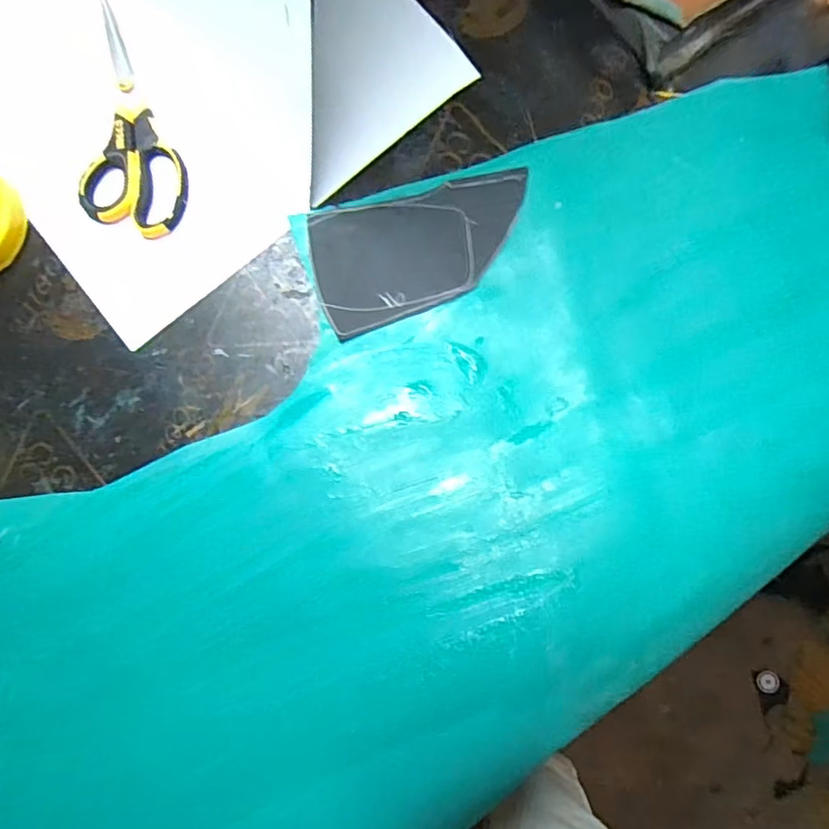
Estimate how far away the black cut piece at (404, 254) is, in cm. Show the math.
Edges: (308, 249), (525, 195)
True span ≈ 16.8 cm
Span in the image = √((525 - 308)² + (249 - 195)²) = 224 px
Focal length ≈ 550 px
Depth = focal length × true span / span in the image = 550 × 16.8 / 224 = 41.2 cm
